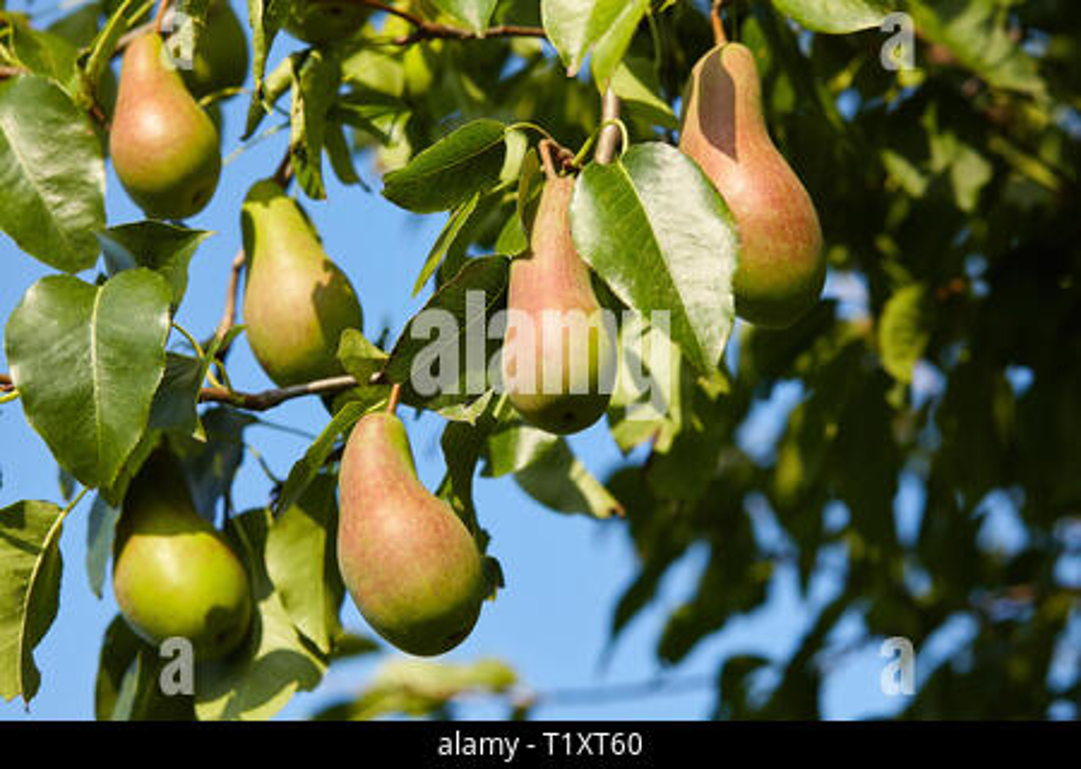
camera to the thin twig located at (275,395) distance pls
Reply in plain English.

Maybe 98 centimeters.

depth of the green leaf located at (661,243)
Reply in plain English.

Approximately 82 centimeters.

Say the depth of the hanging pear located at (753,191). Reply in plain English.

It's about 84 centimeters away.

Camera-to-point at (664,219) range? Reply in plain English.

It's 82 centimeters away.

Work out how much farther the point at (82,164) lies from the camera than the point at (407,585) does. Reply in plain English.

15 centimeters, approximately.

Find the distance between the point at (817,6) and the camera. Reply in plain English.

Looks like 89 centimeters.

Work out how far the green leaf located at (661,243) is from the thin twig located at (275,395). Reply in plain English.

About 24 centimeters, straight-line.

